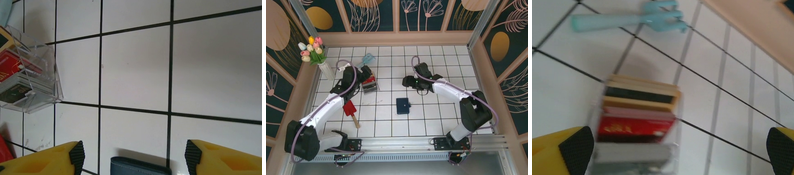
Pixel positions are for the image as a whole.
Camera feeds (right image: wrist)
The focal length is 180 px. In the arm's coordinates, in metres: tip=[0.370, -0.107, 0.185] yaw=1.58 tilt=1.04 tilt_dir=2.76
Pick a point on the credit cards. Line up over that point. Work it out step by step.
Credit cards: pixel (636, 125)
Going straight down, the gripper lands at: (614, 146)
Gap right in the image ≈ 0.021 m
Gap up in the image ≈ 0.022 m
Image right, in the arm's axes = (cos(yaw), sin(yaw)) = (cos(1.58), sin(1.58)) = (-0.009, 1.000)
Image up, in the arm's axes = (-sin(yaw), cos(yaw)) = (-1.000, -0.009)
Move = gap right * image right + gap up * image up = 0.021 * (-0.009, 1.000) + 0.022 * (-1.000, -0.009) = (-0.022, 0.021) m
Goal = tip + move = (0.370, -0.107) + (-0.022, 0.021) = (0.348, -0.086) m
Length of the move = sqrt((-0.022)^2 + 0.021^2) = 0.030 m
Lined up before moving (within 0.02 m)? 0.030 >= 0.02, so no
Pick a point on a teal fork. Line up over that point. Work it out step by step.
Teal fork: pixel (628, 20)
Going straight down, the gripper lands at: (614, 146)
Gap right in the image ≈ 0.002 m
Gap up in the image ≈ 0.192 m
Image right, in the arm's axes = (cos(yaw), sin(yaw)) = (cos(1.58), sin(1.58)) = (-0.009, 1.000)
Image up, in the arm's axes = (-sin(yaw), cos(yaw)) = (-1.000, -0.009)
Move = gap right * image right + gap up * image up = 0.002 * (-0.009, 1.000) + 0.192 * (-1.000, -0.009) = (-0.192, 0.000) m
Goal = tip + move = (0.370, -0.107) + (-0.192, 0.000) = (0.178, -0.107) m
Length of the move = sqrt((-0.192)^2 + 0.000^2) = 0.192 m
Lined up before moving (within 0.02 m)? 0.192 >= 0.02, so no
